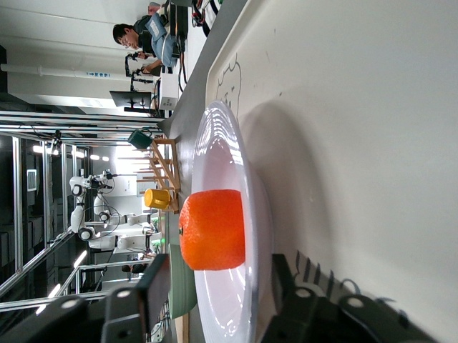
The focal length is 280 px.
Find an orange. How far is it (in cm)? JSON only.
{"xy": [212, 229], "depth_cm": 20.6}
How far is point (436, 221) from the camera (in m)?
0.084
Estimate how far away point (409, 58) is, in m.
0.092
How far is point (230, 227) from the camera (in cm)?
20.5
